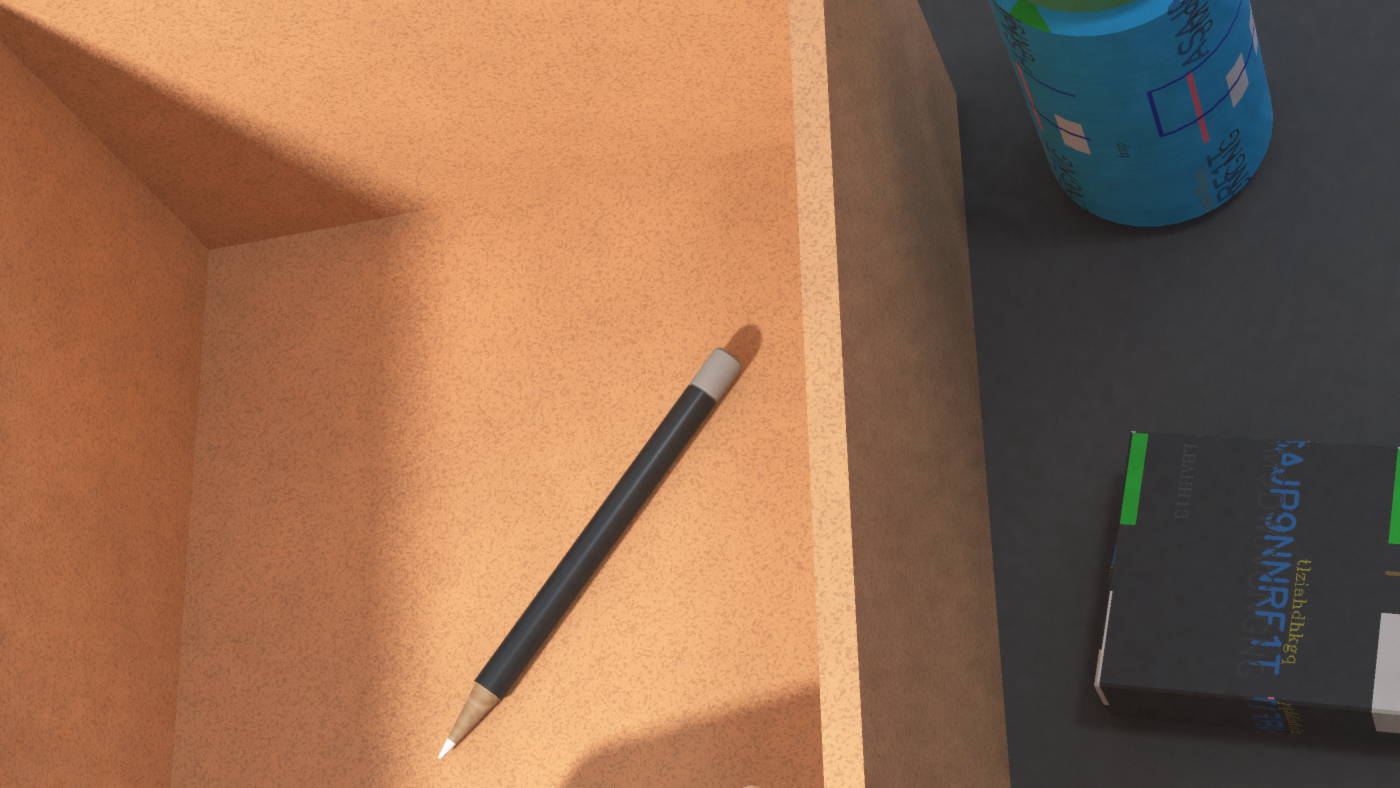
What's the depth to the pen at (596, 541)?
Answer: 0.749 meters.
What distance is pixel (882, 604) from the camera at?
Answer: 0.569 meters.
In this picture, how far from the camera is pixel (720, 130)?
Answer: 0.791 meters.
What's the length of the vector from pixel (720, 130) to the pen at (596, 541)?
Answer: 0.136 meters.
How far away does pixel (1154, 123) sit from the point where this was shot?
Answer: 0.694 meters.
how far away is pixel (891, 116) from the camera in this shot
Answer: 0.675 meters.
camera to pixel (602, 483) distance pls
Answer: 0.767 meters.
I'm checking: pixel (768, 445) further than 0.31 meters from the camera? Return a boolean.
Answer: True
